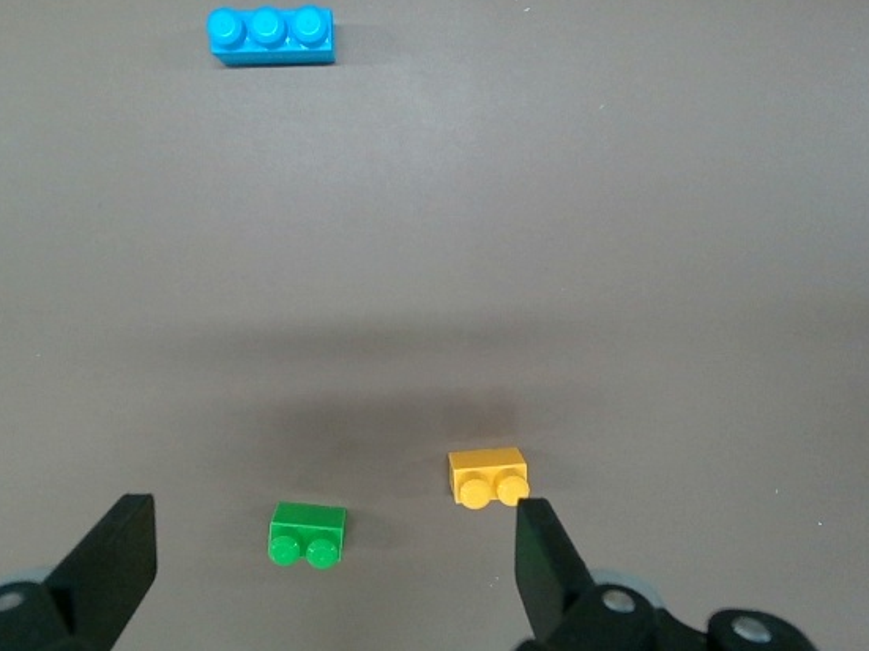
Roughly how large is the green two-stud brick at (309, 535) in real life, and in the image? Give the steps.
Real size ≈ 6.2 cm
Opposite edges: (270, 532), (343, 539)
Size in pixels = √((343 − 270)² + (539 − 532)²) = 73 px
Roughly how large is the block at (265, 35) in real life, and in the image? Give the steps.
Real size ≈ 9.4 cm
Opposite edges: (209, 37), (333, 34)
Size in pixels = √((333 − 209)² + (37 − 34)²) = 124 px
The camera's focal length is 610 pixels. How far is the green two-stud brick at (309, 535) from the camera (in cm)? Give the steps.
Depth = focal length × real size / size in pixels = 610 × 6.2 / 73 = 51.8 cm
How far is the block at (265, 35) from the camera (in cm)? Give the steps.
Depth = focal length × real size / size in pixels = 610 × 9.4 / 124 = 46.2 cm
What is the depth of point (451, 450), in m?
0.549
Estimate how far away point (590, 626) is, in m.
0.099
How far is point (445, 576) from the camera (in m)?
0.566
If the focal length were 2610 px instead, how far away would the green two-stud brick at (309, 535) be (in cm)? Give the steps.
Depth = focal length × real size / size in pixels = 2610 × 6.2 / 73 = 221.7 cm
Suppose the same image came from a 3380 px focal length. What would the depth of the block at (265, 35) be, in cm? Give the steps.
Depth = focal length × real size / size in pixels = 3380 × 9.4 / 124 = 256.2 cm
